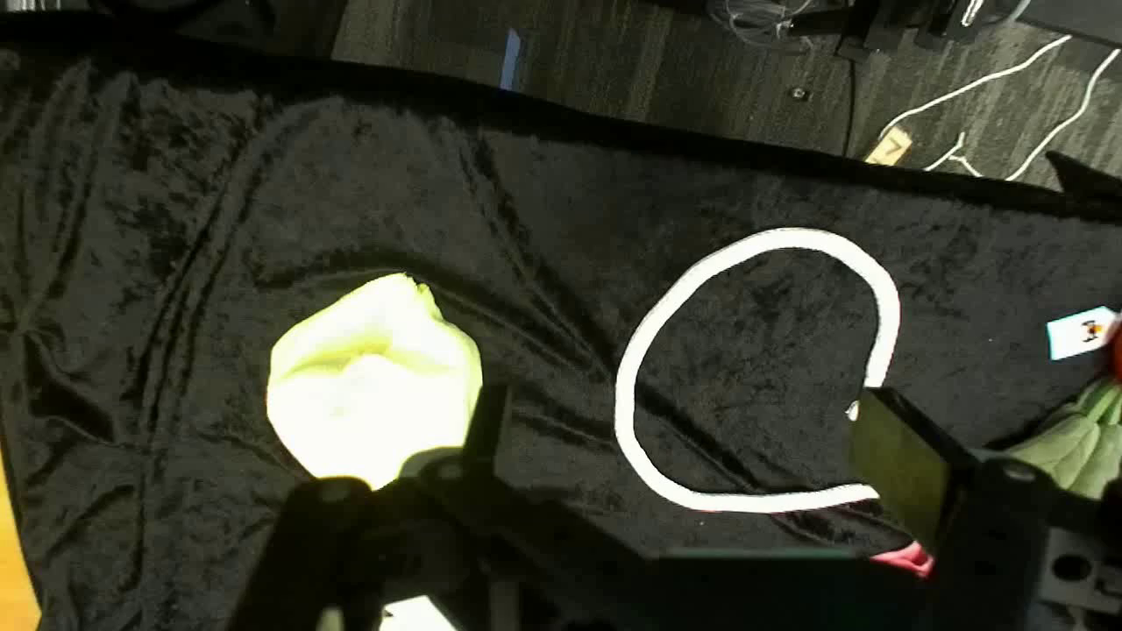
In terms of width, is the yellow cloth near (x=375, y=373) smaller than 200 millimetres?
Answer:
yes
Imagine someone sliding the yellow-green cloth near (x=1076, y=450) over to the yellow cloth near (x=375, y=373). Right or left, in the image?
Answer:
left
